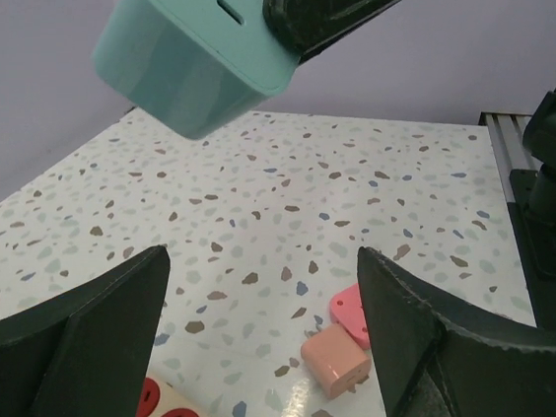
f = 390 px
If a ripple spread out evenly in all directions from the camera, which object would it pass second, the teal plug block at 188,47 or the power strip? Return JSON. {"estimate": "the power strip"}
If the two objects were slid sideways until they lined up along the camera's line of sight, which would be blocked from view, the teal plug block at 188,47 or the power strip? Return JSON. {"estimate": "the power strip"}
If this photo were flipped left to right, which half would the power strip appear in, right or left? Return JSON. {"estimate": "right"}
